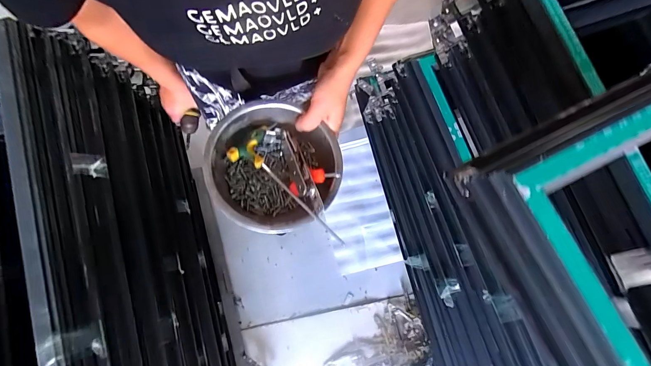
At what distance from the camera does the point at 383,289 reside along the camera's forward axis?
137.6 cm

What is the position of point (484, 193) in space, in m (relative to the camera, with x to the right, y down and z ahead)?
(0.179, 0.012, 0.366)

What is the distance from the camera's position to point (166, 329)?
2.487ft

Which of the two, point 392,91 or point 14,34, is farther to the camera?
point 392,91

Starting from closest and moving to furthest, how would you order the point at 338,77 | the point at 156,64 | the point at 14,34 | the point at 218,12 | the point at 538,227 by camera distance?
the point at 218,12, the point at 538,227, the point at 338,77, the point at 156,64, the point at 14,34

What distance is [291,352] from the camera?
1342 mm

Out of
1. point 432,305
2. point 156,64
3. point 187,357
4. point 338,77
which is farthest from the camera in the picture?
point 432,305

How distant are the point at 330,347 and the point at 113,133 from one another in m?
1.092

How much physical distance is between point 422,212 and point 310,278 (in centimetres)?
66.2

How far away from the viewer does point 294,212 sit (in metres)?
0.446

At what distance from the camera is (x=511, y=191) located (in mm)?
337

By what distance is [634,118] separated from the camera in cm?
34.9

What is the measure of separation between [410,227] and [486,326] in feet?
1.145

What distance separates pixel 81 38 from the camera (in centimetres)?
73.9

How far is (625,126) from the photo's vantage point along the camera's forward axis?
1.124 feet

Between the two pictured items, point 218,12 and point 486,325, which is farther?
point 486,325

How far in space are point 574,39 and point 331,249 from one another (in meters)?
1.137

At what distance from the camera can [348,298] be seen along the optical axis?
138.4cm

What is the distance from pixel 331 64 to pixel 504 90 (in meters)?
0.301

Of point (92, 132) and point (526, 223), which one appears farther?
point (92, 132)

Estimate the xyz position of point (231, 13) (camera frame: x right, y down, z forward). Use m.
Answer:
(-0.076, -0.137, 0.267)

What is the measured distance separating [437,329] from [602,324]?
80.7cm

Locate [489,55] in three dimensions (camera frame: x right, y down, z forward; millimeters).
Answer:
(274, -213, 538)
